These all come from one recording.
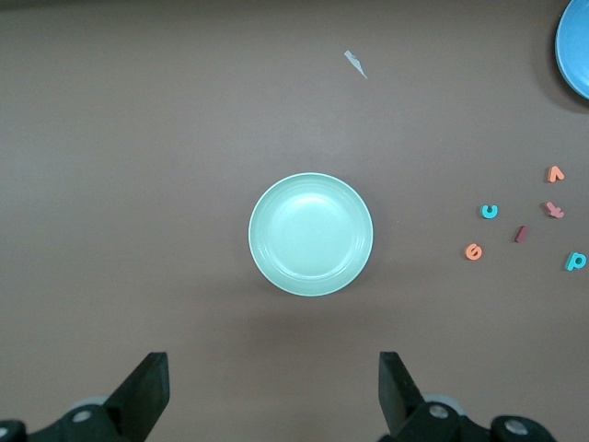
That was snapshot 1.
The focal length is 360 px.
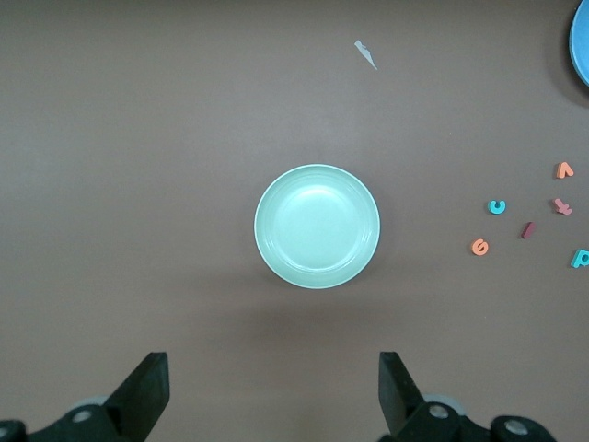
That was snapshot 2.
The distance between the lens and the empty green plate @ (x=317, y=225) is 57.8 centimetres.
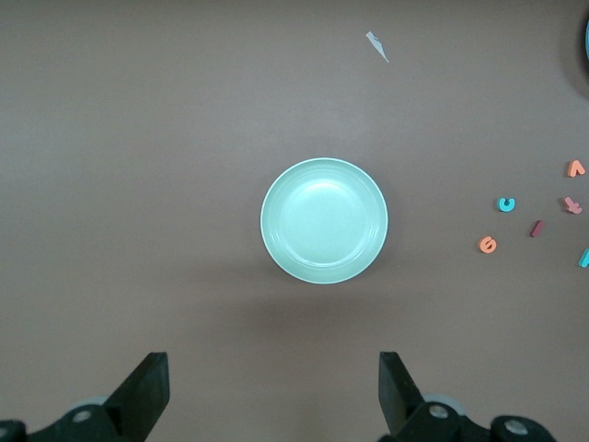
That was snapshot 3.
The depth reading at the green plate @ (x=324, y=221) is 57.0 centimetres.
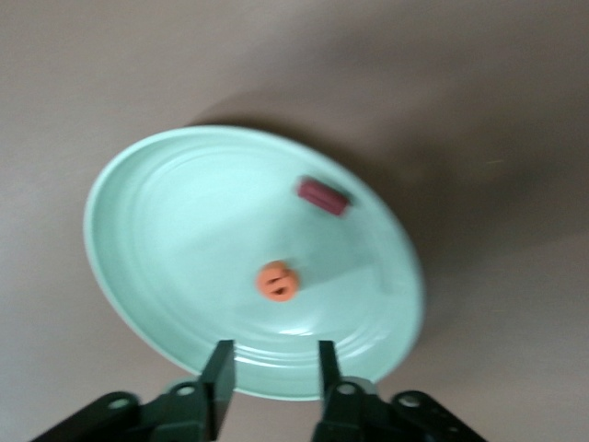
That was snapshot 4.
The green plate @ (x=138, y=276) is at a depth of 23.0 centimetres.
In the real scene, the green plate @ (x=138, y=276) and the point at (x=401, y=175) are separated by 17.3 centimetres, point to point.
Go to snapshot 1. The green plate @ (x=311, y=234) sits 58.2 centimetres from the camera.
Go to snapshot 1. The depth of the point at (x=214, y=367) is 61.0 centimetres.
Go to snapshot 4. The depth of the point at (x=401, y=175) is 17.2 centimetres.
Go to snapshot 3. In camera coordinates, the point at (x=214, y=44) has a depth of 54.9 centimetres.
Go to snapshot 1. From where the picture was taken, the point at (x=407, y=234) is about 58.7 centimetres away.
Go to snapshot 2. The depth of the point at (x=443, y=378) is 60.6 centimetres.
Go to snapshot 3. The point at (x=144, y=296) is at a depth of 59.8 centimetres.
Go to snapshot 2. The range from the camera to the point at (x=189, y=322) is 60.5 centimetres.
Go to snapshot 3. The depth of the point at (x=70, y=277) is 59.6 centimetres.
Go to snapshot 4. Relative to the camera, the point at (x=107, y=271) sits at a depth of 22.4 centimetres.
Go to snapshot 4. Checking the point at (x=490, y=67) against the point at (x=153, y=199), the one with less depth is the point at (x=490, y=67).
